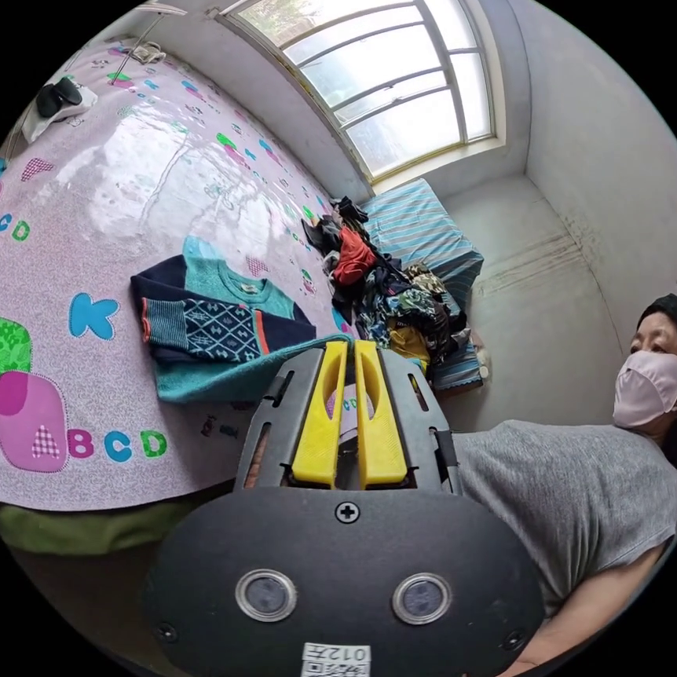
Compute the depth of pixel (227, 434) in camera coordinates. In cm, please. Looks like 33.8 centimeters.
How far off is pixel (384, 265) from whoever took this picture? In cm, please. I'd say 135.1 centimeters.
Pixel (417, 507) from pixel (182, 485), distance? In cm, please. They're about 35.6 centimeters apart.
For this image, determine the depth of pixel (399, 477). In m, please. I'd estimate 0.060 meters.
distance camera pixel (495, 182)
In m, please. It's 1.930 meters away.
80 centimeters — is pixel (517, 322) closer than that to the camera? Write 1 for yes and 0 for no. 0
